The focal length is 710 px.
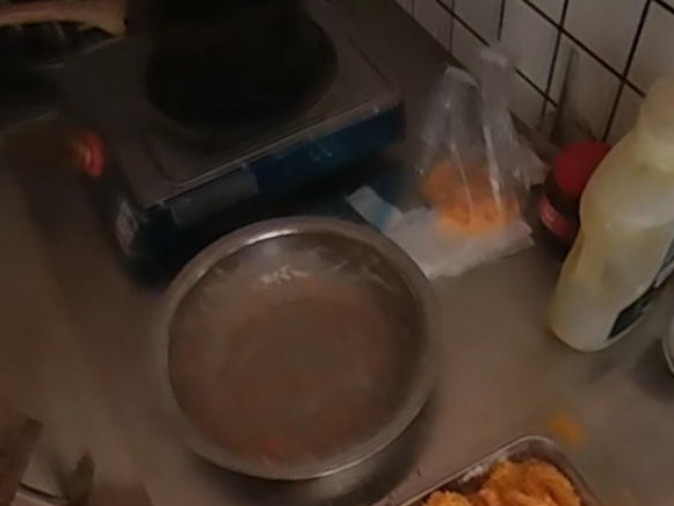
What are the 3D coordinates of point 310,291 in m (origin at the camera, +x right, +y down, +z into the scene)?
(-0.030, 0.044, 0.805)

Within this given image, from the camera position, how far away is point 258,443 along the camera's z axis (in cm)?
68.1

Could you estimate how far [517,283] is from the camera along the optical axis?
2.673 feet

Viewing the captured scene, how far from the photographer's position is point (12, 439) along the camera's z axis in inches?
52.45

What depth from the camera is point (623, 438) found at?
72.9cm

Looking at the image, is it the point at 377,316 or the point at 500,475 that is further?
the point at 377,316

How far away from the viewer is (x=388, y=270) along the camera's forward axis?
765mm

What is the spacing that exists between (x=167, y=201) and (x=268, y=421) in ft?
0.845

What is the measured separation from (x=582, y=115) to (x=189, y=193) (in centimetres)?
45.3

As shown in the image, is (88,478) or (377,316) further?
(88,478)

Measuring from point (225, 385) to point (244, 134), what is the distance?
0.931 ft

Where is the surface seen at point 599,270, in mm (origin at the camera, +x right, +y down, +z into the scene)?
(234, 16, 626)

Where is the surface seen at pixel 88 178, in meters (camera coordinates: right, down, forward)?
(-0.302, -0.091, 0.882)

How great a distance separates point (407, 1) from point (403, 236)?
471 mm

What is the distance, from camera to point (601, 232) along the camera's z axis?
1.892 ft

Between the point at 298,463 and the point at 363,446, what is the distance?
0.193ft

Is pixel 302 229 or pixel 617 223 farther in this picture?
pixel 302 229

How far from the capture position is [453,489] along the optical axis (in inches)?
24.74

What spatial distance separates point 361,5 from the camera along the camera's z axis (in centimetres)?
104.4

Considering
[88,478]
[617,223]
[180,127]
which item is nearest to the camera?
[617,223]

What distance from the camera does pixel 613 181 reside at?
1.878ft

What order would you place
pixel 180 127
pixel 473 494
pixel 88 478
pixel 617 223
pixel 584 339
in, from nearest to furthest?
1. pixel 617 223
2. pixel 473 494
3. pixel 584 339
4. pixel 180 127
5. pixel 88 478

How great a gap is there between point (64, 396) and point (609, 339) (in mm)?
1594
